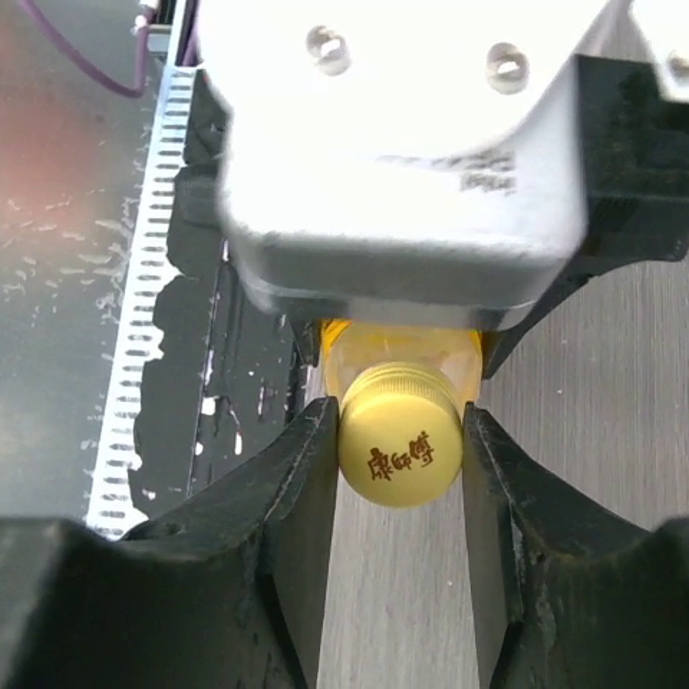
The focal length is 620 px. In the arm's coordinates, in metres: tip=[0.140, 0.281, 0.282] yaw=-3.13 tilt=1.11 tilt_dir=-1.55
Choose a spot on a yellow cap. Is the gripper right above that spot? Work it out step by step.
Yellow cap: pixel (398, 438)
Where the gripper would land: (399, 416)
Offset right in the picture ≈ 0.000 m
Offset up in the picture ≈ -0.006 m
Picture right, in the arm's axes = (cos(yaw), sin(yaw)) = (cos(-3.13), sin(-3.13)) = (-1.000, -0.012)
Picture up, in the arm's axes = (-sin(yaw), cos(yaw)) = (0.012, -1.000)
Move = offset right × picture right + offset up × picture up = 0.000 × (-1.000, -0.012) + (-0.006) × (0.012, -1.000) = (0.000, 0.006) m
New position = tip + move = (0.140, 0.281) + (0.000, 0.006) = (0.140, 0.287) m
Length of the move = √(0.000² + 0.006²) = 0.006 m
Lined up (within 0.02 m)? 0.006 < 0.02, so yes
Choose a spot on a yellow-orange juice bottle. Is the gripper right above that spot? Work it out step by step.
Yellow-orange juice bottle: pixel (402, 372)
Where the gripper would land: (399, 416)
Offset right in the picture ≈ 0.000 m
Offset up in the picture ≈ 0.011 m
Picture right, in the arm's axes = (cos(yaw), sin(yaw)) = (cos(-3.13), sin(-3.13)) = (-1.000, -0.012)
Picture up, in the arm's axes = (-sin(yaw), cos(yaw)) = (0.012, -1.000)
Move = offset right × picture right + offset up × picture up = 0.000 × (-1.000, -0.012) + 0.011 × (0.012, -1.000) = (0.000, -0.011) m
New position = tip + move = (0.140, 0.281) + (0.000, -0.011) = (0.140, 0.270) m
Length of the move = √(0.000² + (-0.011)²) = 0.011 m
Lined up (within 0.02 m)? 0.011 < 0.02, so yes
